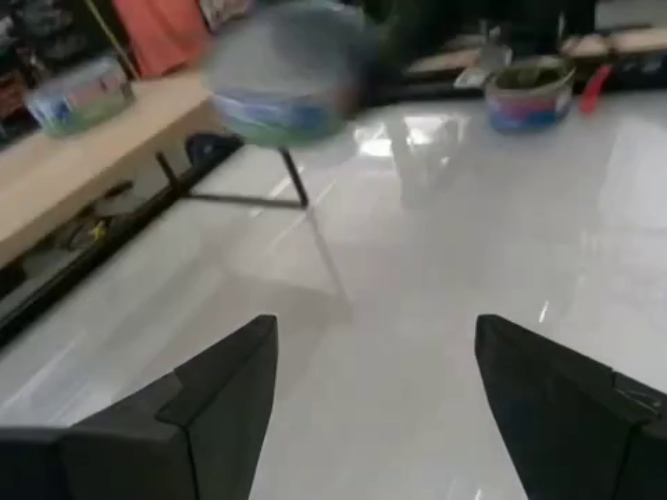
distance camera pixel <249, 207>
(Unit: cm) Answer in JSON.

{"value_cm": 50.6}

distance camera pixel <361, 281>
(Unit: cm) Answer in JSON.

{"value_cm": 35.8}

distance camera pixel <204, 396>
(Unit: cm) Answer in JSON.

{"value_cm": 6.5}

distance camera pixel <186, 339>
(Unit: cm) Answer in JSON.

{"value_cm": 36.7}

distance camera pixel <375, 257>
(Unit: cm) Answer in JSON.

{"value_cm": 37.6}

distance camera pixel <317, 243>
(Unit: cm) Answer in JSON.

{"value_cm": 41.5}

